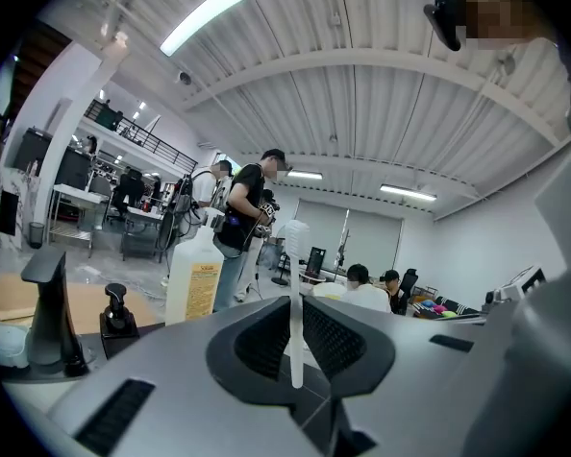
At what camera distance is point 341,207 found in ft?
14.159

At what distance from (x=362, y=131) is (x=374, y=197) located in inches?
98.76

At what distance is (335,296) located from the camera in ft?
8.295

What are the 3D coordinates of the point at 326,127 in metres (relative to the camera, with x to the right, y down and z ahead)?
(0.630, -1.607, 1.942)

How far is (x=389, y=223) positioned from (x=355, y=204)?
47.35 inches

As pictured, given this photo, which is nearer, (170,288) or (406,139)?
(170,288)

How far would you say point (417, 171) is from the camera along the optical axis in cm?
194.0

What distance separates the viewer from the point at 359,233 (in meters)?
4.015

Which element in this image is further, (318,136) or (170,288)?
(318,136)

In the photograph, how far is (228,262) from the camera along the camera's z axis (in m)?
0.923

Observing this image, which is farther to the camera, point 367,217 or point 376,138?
point 367,217

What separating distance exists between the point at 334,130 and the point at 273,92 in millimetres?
1073

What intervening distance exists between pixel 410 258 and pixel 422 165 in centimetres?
272.2

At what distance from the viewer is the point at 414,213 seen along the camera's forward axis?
334.8 centimetres

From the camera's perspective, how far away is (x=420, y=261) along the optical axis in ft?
10.177

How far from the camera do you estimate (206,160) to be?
6.423 metres

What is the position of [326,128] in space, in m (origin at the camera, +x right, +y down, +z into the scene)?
(0.634, -1.602, 1.960)

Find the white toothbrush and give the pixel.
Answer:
[294,265]
